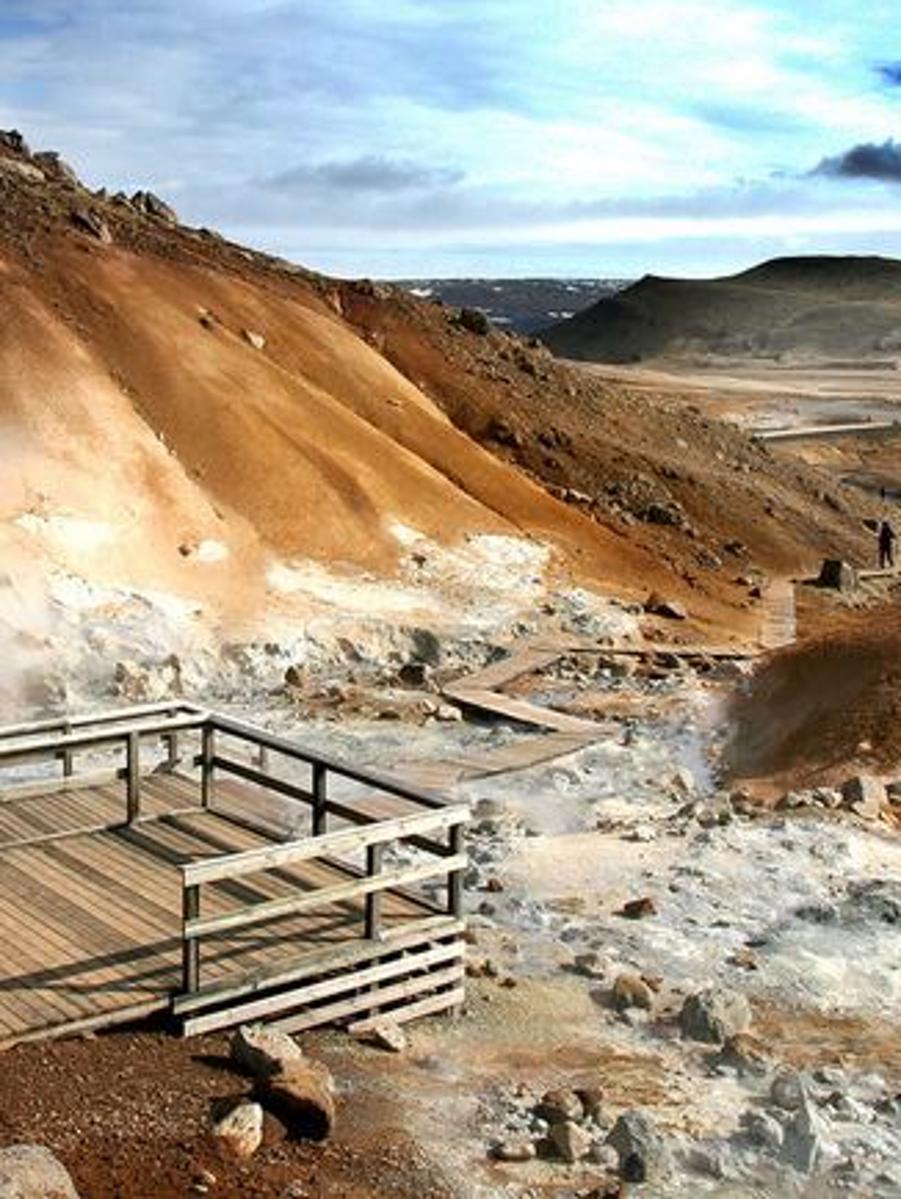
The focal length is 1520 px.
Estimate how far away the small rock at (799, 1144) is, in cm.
850.4
